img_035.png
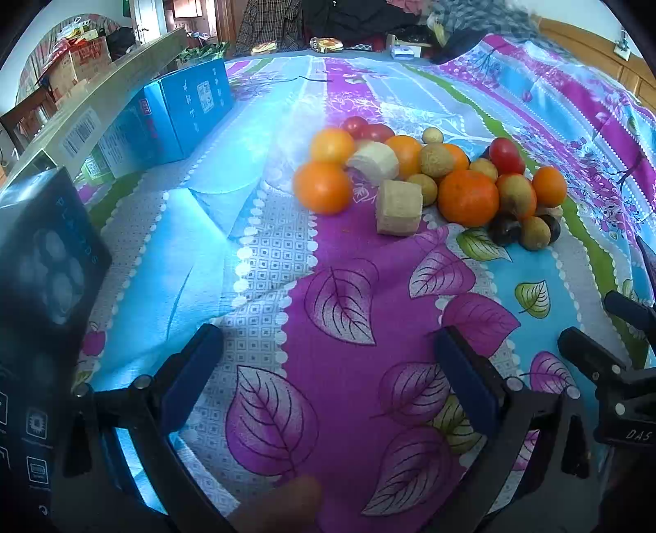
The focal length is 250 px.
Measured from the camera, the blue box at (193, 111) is 196 millimetres away.
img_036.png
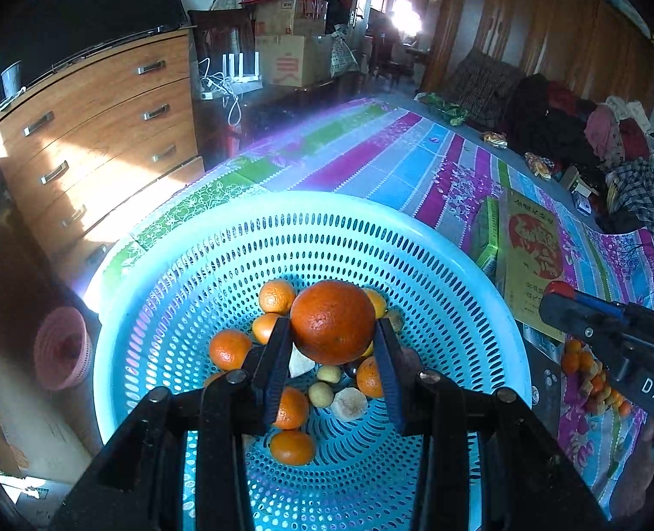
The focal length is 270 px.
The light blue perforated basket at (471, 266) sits 239 millimetres from the camera.
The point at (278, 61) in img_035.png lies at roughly 564 millimetres from the camera.
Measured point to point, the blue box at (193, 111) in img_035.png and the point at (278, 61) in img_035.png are 572 millimetres apart.
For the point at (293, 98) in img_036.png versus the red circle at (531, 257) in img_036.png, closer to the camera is the red circle at (531, 257) in img_036.png.
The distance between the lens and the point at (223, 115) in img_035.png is 269 millimetres.
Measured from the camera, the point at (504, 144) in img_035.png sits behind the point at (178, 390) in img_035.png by 71 millimetres.
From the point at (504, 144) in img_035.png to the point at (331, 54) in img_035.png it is 864 millimetres.
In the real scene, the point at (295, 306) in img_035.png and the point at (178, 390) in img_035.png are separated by 63 millimetres, point to point.
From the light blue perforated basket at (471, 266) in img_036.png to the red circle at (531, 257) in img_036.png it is 138 millimetres.
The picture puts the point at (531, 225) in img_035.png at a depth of 130 millimetres.
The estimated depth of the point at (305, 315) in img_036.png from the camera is 108 millimetres.
